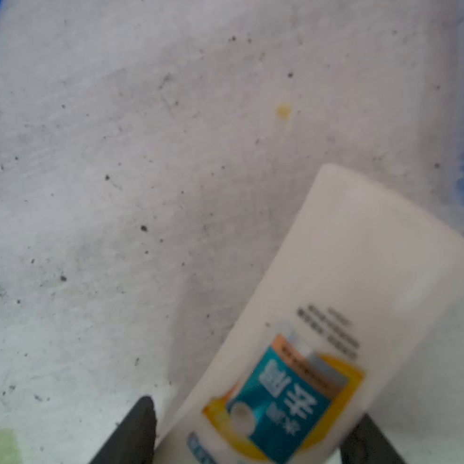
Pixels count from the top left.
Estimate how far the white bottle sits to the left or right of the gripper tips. Right by 1.3 cm.
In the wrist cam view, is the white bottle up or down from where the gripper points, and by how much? Up by 2.7 cm.
